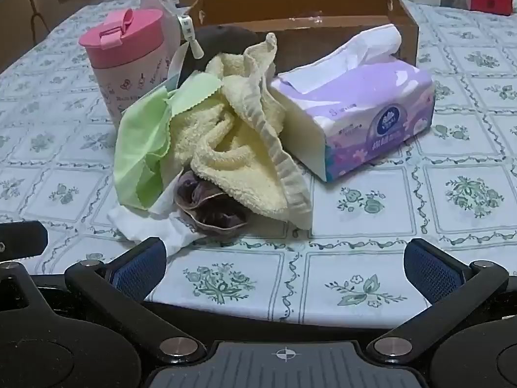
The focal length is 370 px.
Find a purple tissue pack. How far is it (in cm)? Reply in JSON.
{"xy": [339, 125], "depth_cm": 27.5}
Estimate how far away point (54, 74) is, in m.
0.576
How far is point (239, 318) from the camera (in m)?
0.223
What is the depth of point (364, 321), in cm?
21.1
